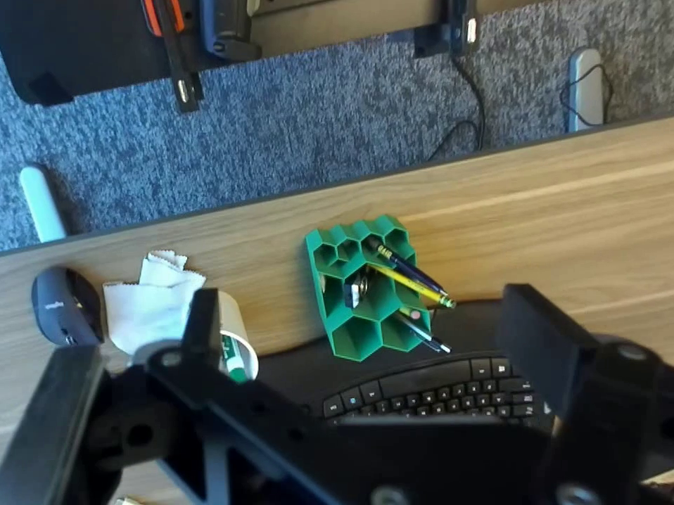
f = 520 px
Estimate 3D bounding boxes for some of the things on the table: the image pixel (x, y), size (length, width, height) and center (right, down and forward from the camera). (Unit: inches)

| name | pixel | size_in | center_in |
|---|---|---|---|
| green honeycomb pen holder | [335, 254] | [5.3, 4.3, 3.4] | [1.2, 1.4, 22.4] |

